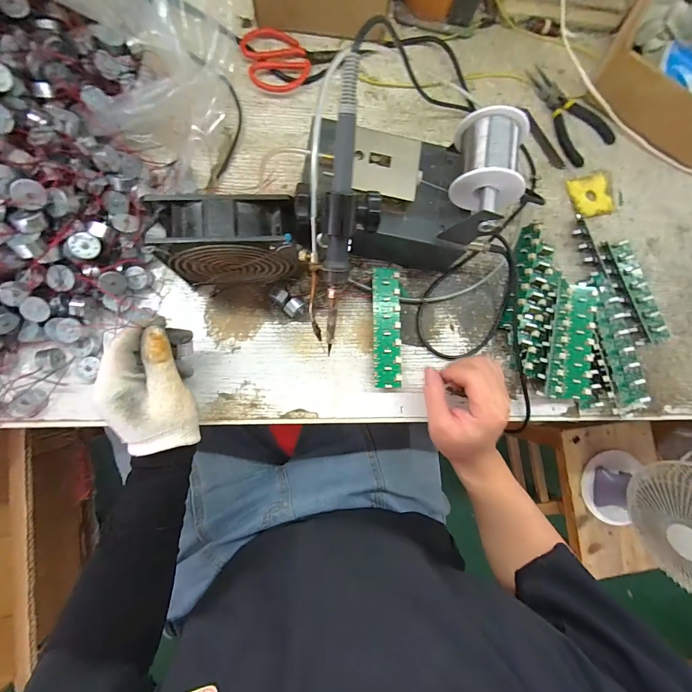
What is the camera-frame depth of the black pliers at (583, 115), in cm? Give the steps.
Edge pixels: (536, 65), (582, 167)
Actual size across the line of sight ≈ 15.2 cm
Size in pixels = √((582 - 536)² + (167 - 65)²) = 112 px
Focal length ≈ 350 px
Depth = focal length · actual size / size in pixels = 350 · 15.2 / 112 = 47.5 cm
